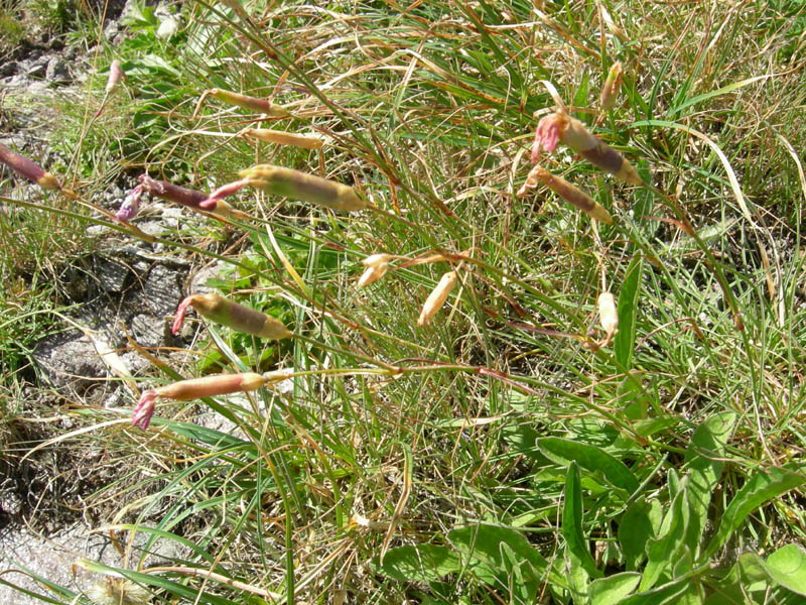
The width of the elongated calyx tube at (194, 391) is 4 mm.
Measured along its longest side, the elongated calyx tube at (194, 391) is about 29 mm.
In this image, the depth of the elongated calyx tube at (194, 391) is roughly 226 mm.
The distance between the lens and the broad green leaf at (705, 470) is 274 mm.
